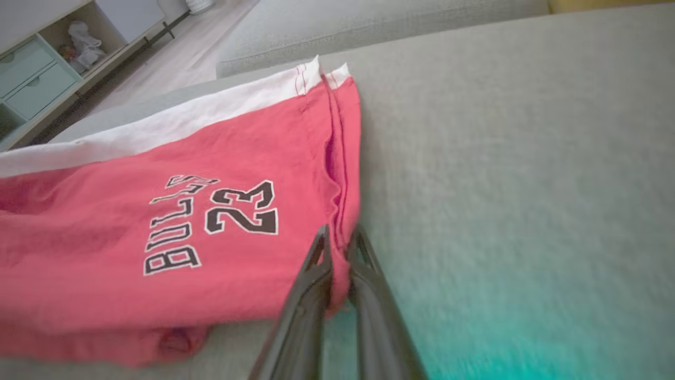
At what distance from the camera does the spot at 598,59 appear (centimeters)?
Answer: 13.5
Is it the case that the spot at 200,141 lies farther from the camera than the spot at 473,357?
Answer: yes
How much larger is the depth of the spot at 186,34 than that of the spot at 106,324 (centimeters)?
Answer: 215.9
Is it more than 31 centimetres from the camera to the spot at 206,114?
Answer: no
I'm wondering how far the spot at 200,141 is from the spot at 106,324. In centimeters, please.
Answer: 10.6
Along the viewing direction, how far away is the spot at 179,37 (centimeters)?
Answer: 223.9
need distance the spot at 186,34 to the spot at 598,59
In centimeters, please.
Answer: 299.7
